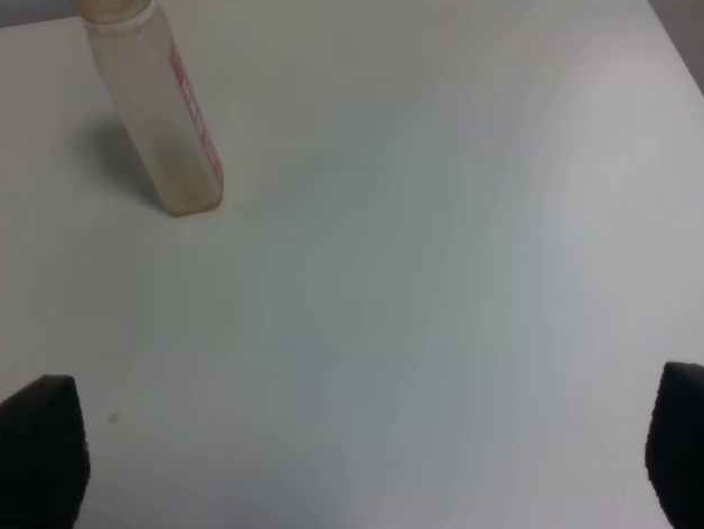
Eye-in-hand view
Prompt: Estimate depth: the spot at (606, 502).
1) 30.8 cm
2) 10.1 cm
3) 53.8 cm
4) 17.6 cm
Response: 1)

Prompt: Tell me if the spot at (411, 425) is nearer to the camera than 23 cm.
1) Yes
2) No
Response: 2)

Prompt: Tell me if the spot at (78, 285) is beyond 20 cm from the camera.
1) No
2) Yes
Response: 2)

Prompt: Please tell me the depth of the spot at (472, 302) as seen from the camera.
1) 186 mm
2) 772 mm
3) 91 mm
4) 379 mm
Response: 4)

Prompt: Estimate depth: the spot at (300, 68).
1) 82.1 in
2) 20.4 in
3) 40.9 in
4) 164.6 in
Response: 2)

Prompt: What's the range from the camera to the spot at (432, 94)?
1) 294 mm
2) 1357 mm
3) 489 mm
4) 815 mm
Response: 3)

